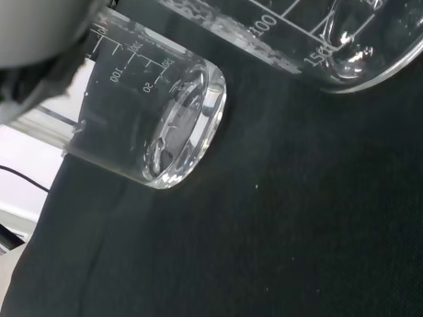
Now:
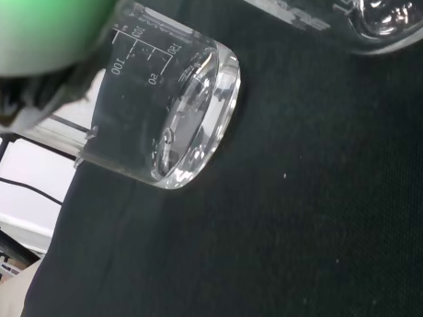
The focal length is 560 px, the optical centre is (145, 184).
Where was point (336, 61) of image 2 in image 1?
[305, 94]
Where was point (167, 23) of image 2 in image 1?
[164, 42]
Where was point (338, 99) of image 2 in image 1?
[305, 127]
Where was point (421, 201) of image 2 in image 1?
[358, 217]
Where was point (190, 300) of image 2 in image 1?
[173, 286]
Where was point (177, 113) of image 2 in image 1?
[168, 122]
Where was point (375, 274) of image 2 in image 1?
[321, 270]
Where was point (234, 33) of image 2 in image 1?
[222, 53]
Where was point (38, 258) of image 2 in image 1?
[22, 242]
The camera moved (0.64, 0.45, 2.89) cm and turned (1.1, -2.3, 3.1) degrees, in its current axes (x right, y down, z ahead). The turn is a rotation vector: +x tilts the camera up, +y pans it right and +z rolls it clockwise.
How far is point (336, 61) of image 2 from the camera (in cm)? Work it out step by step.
In image 1: (305, 94)
Lens distortion: small
With the camera's turn undone = (305, 94) rotated by (-1.1, 2.3, -3.1) degrees = (324, 95)
Parallax in y = 95 − 61 = 34 px
Pixels from centre = 95 − 184 = -89 px
Depth = (focal length × move down − pixels from centre × move ahead) ÷ parallax = (560 × 0.45 − (-89) × 2.89) ÷ 34 = (252 − (-257.21)) ÷ 34 = 509.21 ÷ 34 = 15.0 cm
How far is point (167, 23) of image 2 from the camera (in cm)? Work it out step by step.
In image 1: (164, 42)
Lens distortion: small
With the camera's turn undone = (164, 42) rotated by (-1.1, 2.3, -3.1) degrees = (179, 52)
Parallax in y = 52 − 23 = 29 px
Pixels from centre = 52 − 184 = -132 px
Depth = (focal length × move down − pixels from centre × move ahead) ÷ parallax = (560 × 0.45 − (-132) × 2.89) ÷ 29 = (252 − (-381.48)) ÷ 29 = 633.48 ÷ 29 = 21.8 cm
